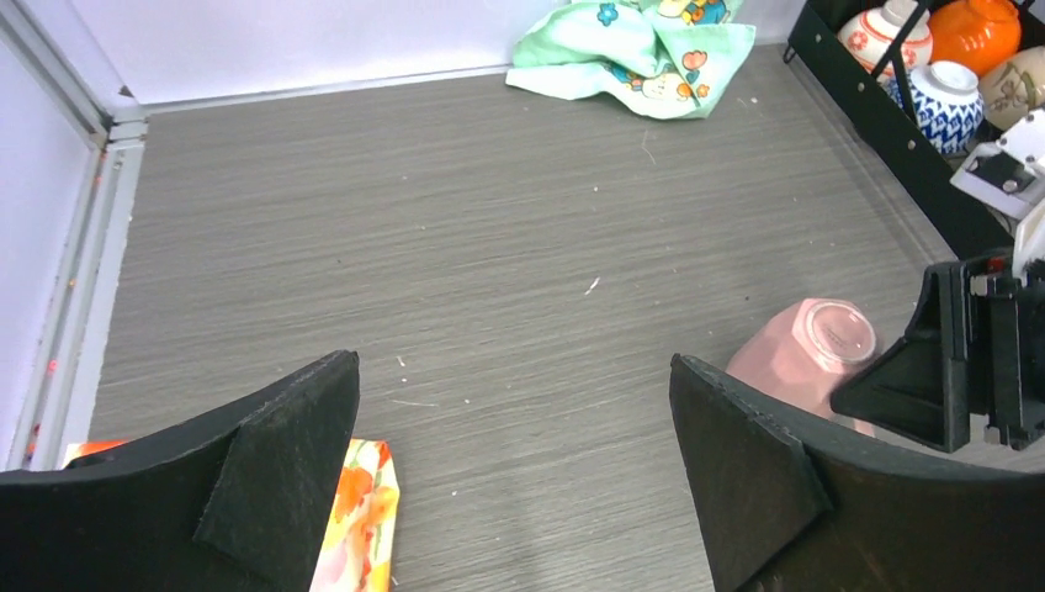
Query: Identify whichever of the pink cup and the blue-patterned bowl lies farther from the camera.
Result: the blue-patterned bowl
Query: Before I pick it up, is the blue-patterned bowl wider than 0.13 m? True or false?
Result: false
